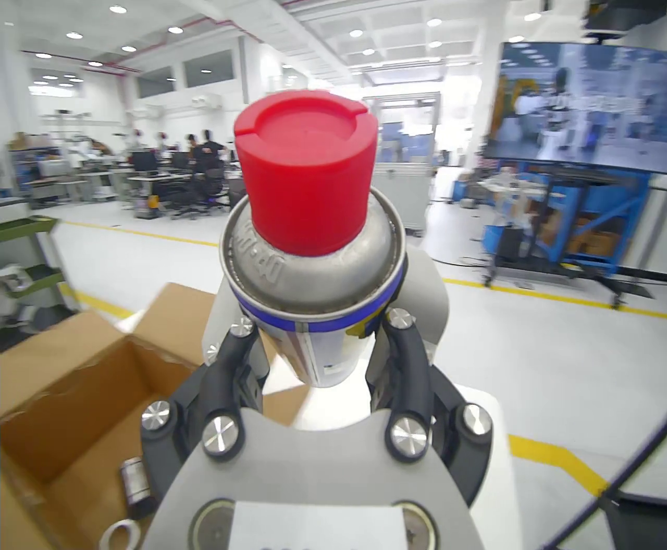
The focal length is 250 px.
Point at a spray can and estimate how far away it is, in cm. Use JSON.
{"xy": [312, 292], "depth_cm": 7.1}
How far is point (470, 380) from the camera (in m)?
1.250
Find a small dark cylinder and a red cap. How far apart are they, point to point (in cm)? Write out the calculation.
Small dark cylinder: pixel (134, 476), depth ≈ 32.7 cm
Red cap: pixel (307, 177), depth ≈ 5.1 cm
Gap across the image ≈ 42.2 cm
Depth gap = 32.7 - 5.1 = 27.6 cm
Total distance = sqrt(gap across the image^2 + depth gap^2) = sqrt(42.2^2 + 27.6^2) = 50.4 cm
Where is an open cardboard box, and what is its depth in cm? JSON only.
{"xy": [68, 386], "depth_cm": 36.4}
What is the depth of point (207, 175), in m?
3.840
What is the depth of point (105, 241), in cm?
285.8
